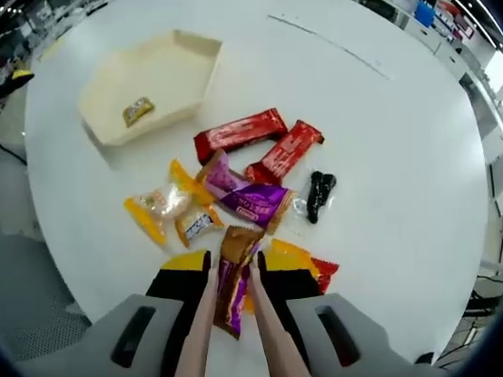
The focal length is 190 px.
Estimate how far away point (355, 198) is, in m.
0.170
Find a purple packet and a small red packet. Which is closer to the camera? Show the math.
Purple packet: pixel (261, 203), depth ≈ 15.4 cm
Small red packet: pixel (281, 157), depth ≈ 17.6 cm
Depths: 15.4 < 17.6
Closer to the camera: purple packet
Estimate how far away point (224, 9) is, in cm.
35.0
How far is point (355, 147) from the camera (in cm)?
19.3
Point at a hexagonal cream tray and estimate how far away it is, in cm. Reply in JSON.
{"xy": [169, 70], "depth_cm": 24.3}
